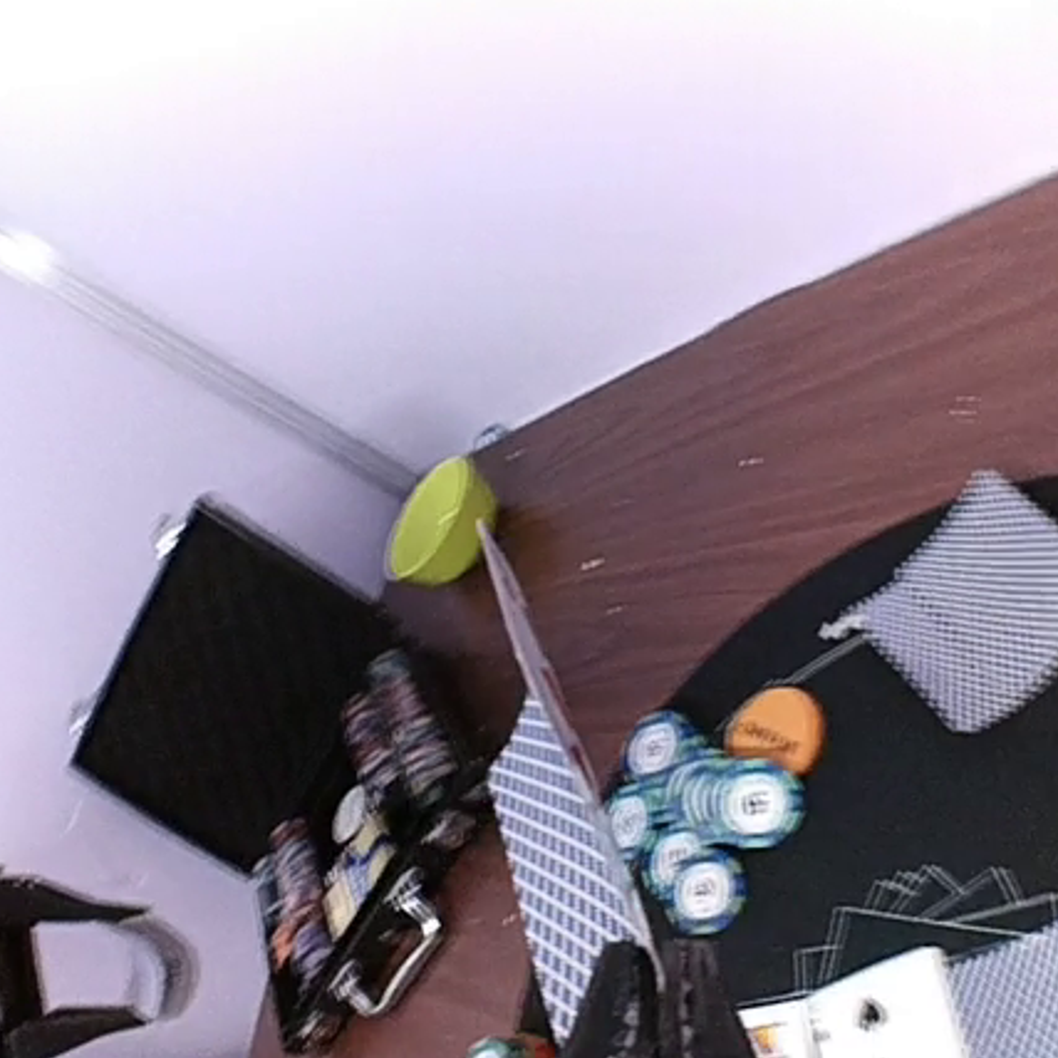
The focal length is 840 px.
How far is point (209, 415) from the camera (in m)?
0.808
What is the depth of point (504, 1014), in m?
0.415
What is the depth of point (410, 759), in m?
0.533
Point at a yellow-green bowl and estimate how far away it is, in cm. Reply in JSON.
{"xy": [432, 556], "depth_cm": 65.0}
